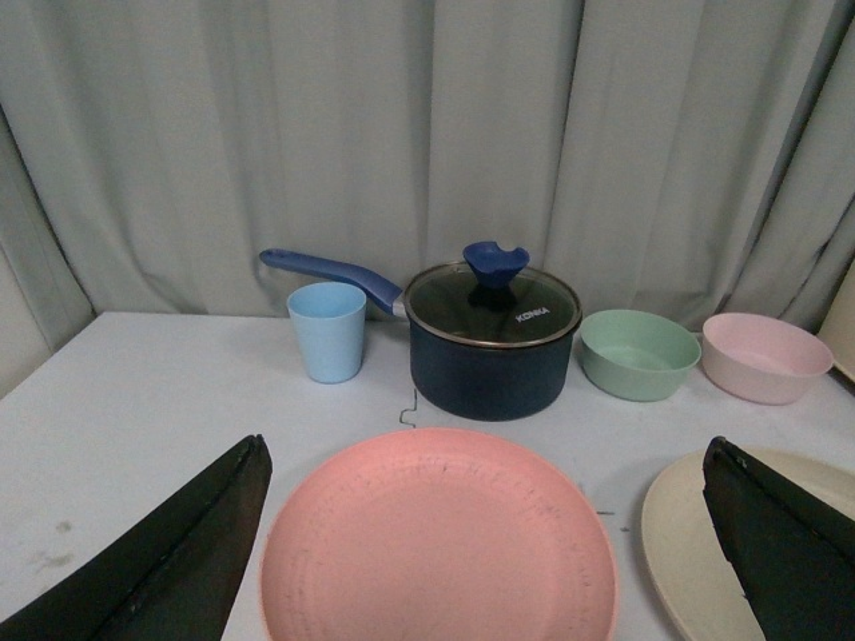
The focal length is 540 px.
How far are the tips of the gripper jaws from the pink plate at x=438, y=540, in cm?
30.9 cm

